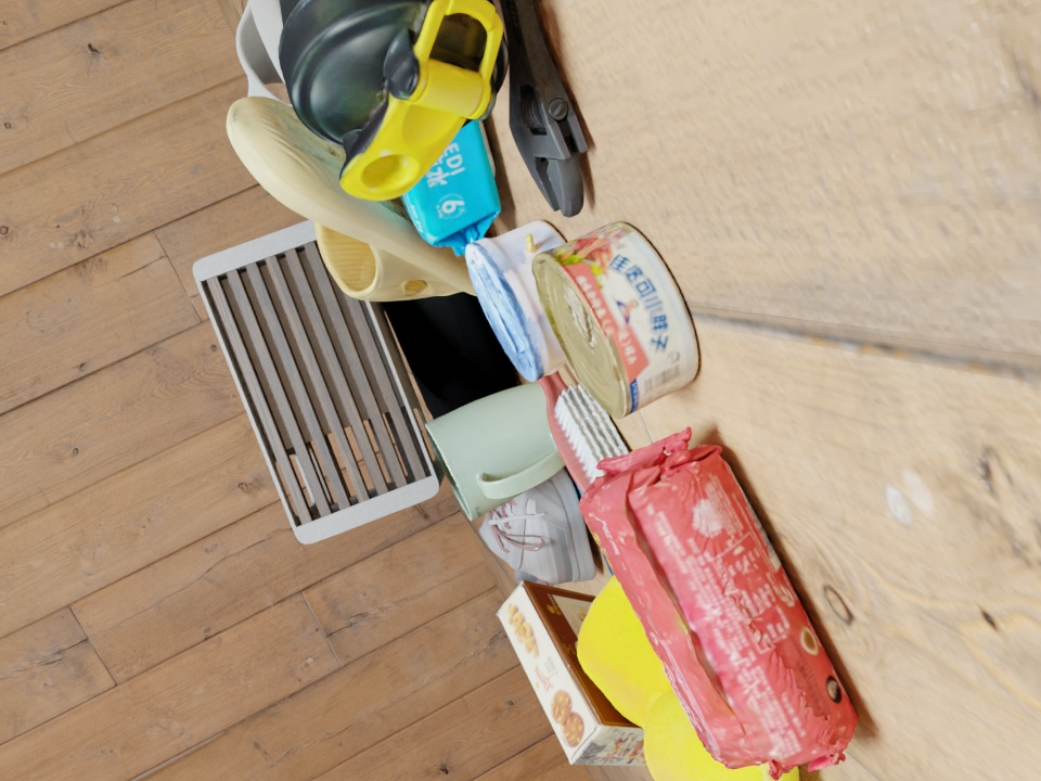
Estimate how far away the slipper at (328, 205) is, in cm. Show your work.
Edges: (233, 103), (446, 296)
Real span across the view ~ 19.6 cm
Span in pixels = sqrt((446 - 233)**2 + (296 - 103)**2) = 287 px
Focal length ~ 1000 px
Distance = focal length * real span / span in pixels = 1000 * 19.6 / 287 = 68.3 cm
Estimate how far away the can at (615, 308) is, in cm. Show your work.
Edges: (584, 234), (654, 401)
Real span across the view ~ 8.4 cm
Span in pixels = sqrt((654 - 584)**2 + (401 - 234)**2) = 181 px
Distance = focal length * real span / span in pixels = 1000 * 8.4 / 181 = 46.4 cm
